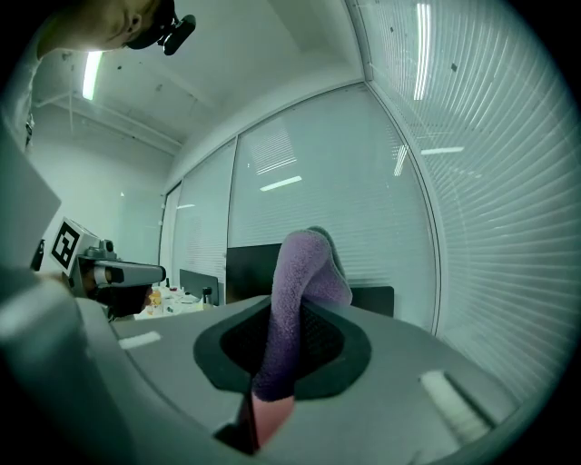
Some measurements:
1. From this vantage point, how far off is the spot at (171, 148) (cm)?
I'd estimate 223.9 cm.
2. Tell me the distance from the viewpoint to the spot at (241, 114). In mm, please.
Close to 1346 mm.
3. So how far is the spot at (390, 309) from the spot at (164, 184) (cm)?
It's about 388.0 cm.
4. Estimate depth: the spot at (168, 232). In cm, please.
193.4 cm.
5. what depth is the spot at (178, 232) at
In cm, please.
Approximately 165.5 cm.
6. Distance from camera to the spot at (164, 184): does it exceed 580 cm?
No.
